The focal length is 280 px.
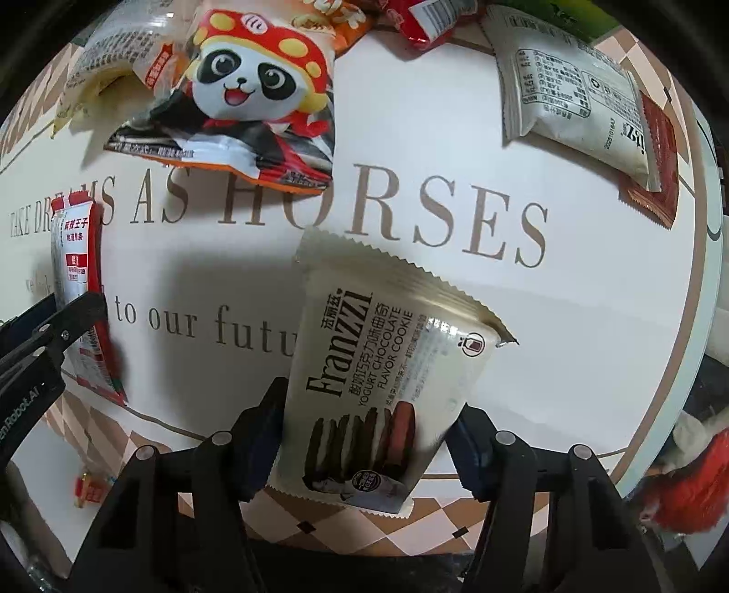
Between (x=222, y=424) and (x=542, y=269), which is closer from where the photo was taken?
(x=542, y=269)

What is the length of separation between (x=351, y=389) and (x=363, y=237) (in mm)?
53

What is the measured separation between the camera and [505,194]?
9.3cm

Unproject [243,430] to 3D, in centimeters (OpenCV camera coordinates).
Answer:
(-3.6, 3.7, 7.6)

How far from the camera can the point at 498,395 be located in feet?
0.378

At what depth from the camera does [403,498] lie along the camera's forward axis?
0.093 meters

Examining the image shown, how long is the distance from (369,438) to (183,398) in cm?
10.2

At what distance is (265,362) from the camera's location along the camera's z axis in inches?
4.50

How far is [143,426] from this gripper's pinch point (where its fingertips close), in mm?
150

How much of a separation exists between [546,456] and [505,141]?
0.373 feet

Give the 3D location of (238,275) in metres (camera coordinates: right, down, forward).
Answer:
(-0.049, -0.014, 0.105)

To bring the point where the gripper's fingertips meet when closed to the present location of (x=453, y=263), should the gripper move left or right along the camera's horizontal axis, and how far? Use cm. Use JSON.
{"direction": "right", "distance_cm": 3.3}

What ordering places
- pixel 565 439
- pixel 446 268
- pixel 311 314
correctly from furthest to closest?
1. pixel 565 439
2. pixel 446 268
3. pixel 311 314

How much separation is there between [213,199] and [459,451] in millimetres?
130

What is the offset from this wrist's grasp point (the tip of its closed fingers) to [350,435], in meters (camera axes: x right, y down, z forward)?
(-0.005, 0.006, -0.040)

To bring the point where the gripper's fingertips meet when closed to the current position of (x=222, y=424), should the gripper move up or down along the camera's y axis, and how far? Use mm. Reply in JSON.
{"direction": "down", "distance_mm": 23}

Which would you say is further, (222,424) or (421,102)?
(222,424)

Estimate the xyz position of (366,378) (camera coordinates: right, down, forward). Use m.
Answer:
(0.001, 0.021, 0.085)

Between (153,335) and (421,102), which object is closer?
(421,102)

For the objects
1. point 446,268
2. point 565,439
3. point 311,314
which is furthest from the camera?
point 565,439

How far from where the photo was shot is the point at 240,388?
4.66 inches

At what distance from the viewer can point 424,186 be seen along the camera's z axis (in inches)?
3.69

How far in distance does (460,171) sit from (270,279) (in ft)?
0.274

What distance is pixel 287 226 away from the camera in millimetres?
99

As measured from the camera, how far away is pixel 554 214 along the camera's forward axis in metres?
0.093

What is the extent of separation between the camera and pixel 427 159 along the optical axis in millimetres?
91
